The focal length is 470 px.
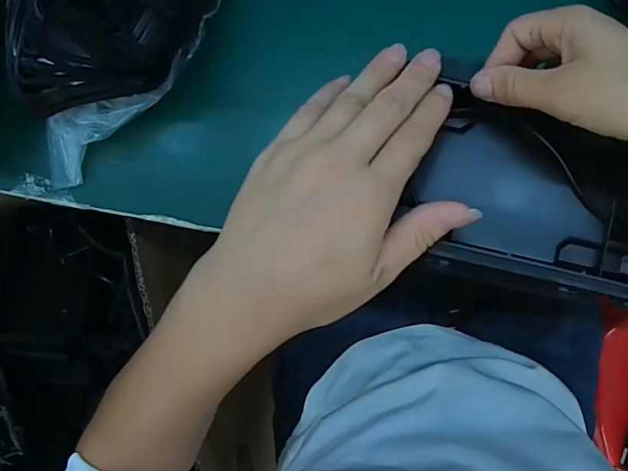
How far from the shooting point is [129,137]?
316mm

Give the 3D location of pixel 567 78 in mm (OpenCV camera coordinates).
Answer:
(113, -74, 185)

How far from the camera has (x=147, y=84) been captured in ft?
0.89

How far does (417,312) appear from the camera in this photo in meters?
0.48

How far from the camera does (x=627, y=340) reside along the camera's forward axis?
53.6 centimetres

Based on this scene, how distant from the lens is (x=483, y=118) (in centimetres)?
26.4

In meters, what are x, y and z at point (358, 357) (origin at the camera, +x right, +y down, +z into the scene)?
(0.041, 0.119, 0.447)

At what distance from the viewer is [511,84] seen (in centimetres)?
21.1

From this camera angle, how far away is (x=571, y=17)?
0.18m

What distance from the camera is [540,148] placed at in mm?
250

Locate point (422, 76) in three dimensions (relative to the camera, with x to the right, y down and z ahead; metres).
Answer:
(0.054, -0.084, 0.232)

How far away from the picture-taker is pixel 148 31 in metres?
0.25
